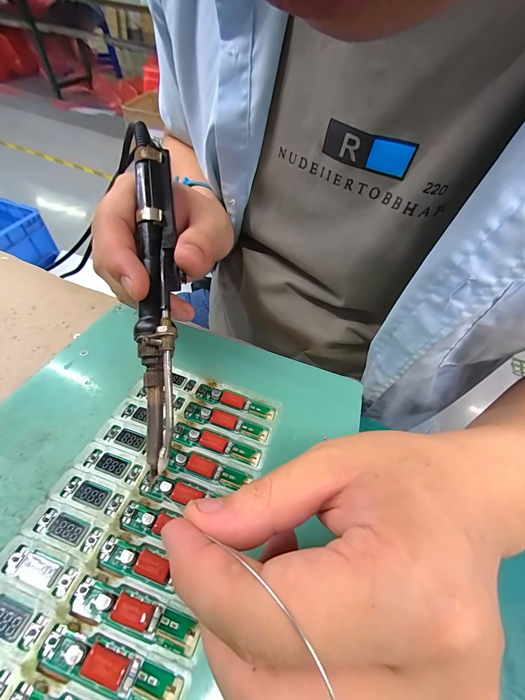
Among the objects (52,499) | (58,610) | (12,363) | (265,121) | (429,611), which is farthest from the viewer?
(12,363)

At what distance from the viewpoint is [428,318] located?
0.596 ft

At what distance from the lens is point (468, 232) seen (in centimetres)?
15.1

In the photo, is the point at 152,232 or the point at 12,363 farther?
the point at 12,363

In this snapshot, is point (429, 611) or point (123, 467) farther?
point (123, 467)

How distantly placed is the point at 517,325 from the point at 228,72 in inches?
9.74

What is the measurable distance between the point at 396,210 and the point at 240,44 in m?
0.141

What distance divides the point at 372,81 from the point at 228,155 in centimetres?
10.9

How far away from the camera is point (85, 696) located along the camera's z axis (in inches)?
4.34

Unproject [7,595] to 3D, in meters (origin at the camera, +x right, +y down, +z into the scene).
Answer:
(-0.109, 0.104, 0.126)

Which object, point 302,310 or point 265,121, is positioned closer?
point 265,121

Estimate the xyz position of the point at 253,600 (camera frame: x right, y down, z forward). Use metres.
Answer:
(-0.002, 0.064, 0.076)

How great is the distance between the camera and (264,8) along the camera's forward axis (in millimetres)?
170

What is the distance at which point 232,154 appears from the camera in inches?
8.73

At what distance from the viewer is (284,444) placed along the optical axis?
19.0cm

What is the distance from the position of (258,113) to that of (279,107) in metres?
0.014

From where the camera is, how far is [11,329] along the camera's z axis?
25.6 centimetres

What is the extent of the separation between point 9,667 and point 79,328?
21.8 centimetres

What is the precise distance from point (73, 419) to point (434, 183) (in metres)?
0.250

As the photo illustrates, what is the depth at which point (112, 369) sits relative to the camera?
211mm

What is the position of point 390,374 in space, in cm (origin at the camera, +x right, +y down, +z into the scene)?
(9.6, 1.8, 22.3)

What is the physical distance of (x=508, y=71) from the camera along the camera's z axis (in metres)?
0.128

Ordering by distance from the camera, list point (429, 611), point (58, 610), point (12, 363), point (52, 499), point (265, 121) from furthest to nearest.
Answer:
1. point (12, 363)
2. point (265, 121)
3. point (52, 499)
4. point (58, 610)
5. point (429, 611)
